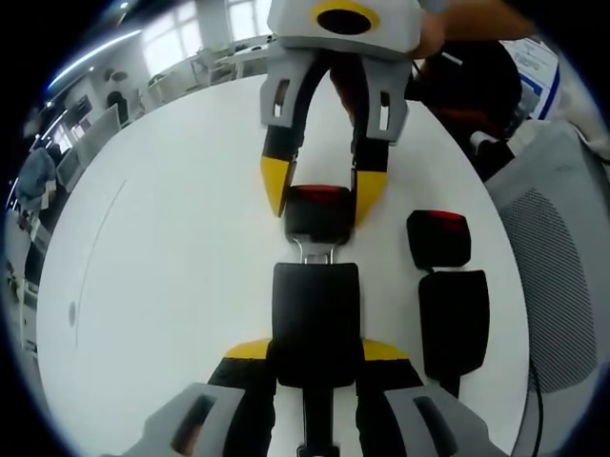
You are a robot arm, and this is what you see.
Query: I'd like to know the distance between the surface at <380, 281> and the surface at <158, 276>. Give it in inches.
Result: 7.6 inches
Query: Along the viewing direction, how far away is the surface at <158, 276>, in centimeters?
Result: 14.6 centimeters
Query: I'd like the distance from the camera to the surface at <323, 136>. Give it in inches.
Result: 8.9 inches
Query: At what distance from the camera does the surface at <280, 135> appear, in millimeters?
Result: 123 millimeters
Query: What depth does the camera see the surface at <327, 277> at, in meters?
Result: 0.108 meters
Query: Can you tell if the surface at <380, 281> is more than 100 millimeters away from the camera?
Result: Yep
